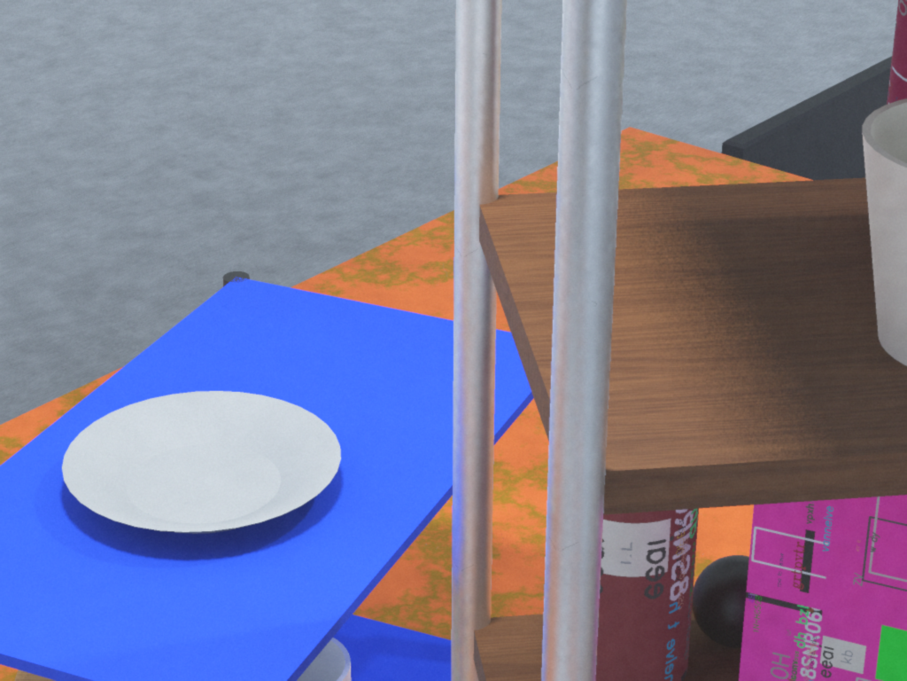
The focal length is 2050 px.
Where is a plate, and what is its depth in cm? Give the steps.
Pixel: (201, 461)
Edge pixels: (63, 472), (340, 452)
Apparent size = √((340 − 63)² + (472 − 452)²) = 278 px
Physical size ≈ 14.1 cm
Depth = focal length × physical size / apparent size = 2050 × 14.1 / 278 = 104.0 cm
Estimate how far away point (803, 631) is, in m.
0.830
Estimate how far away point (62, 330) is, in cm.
361.9
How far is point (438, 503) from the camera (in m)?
1.053
